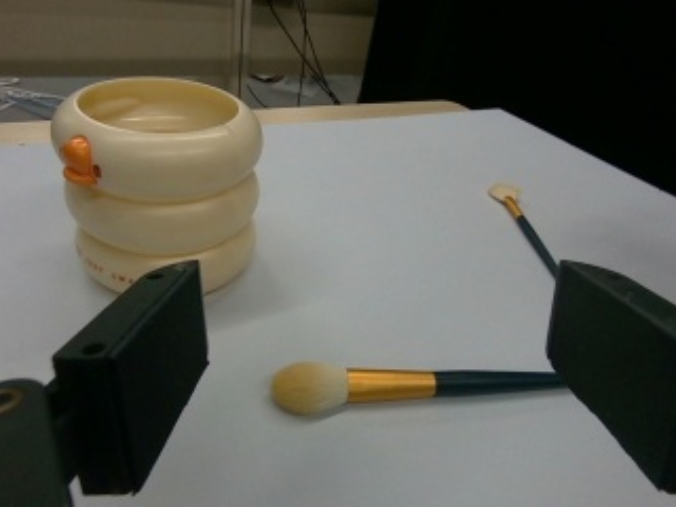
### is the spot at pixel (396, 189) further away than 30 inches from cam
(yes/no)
no

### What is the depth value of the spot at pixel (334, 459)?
7.9 inches

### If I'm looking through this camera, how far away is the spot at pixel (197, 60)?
64.7 inches

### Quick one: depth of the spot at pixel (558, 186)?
19.1 inches

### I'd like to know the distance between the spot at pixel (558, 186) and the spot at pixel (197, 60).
59.3 inches

